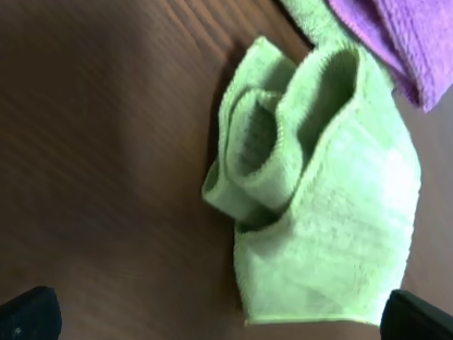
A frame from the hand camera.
What's the approach distance from the fingertips to the purple cloth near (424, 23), in centimetres? Round it. Tell me briefly.
Answer: Estimated 14 cm.
how far sideways is the purple cloth from the tool tip
(Unit: centimetres) Round it. Tell me briefly.
Answer: Roughly 11 cm to the right.
How big a vertical shift, in the gripper's frame, aims the gripper at the purple cloth, in centimetres? Round it. Tell me briefly.
Answer: Should be 6 cm up.
